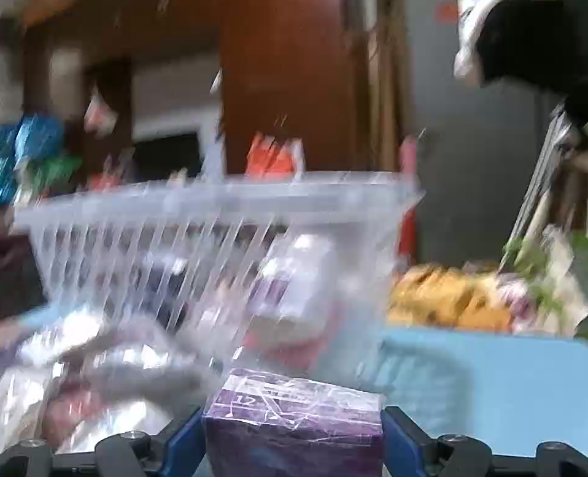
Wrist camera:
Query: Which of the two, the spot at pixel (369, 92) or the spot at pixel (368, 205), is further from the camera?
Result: spot at pixel (369, 92)
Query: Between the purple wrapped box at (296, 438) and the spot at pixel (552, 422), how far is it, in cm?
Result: 19.0
